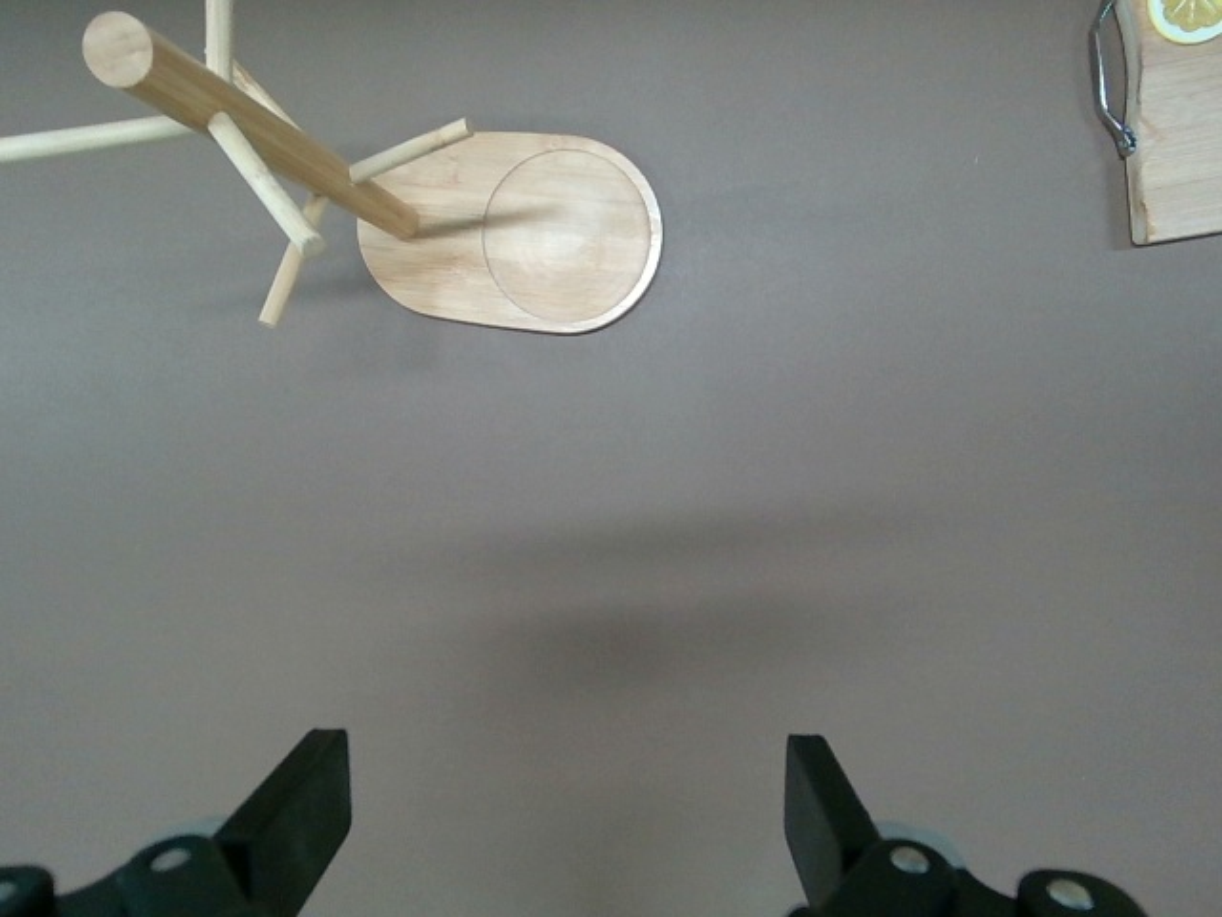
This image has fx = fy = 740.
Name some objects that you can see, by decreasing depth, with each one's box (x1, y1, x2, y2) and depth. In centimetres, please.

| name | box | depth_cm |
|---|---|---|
| wooden mug rack | [0, 0, 663, 334] | 51.8 |
| wooden cutting board | [1115, 0, 1222, 245] | 47.6 |

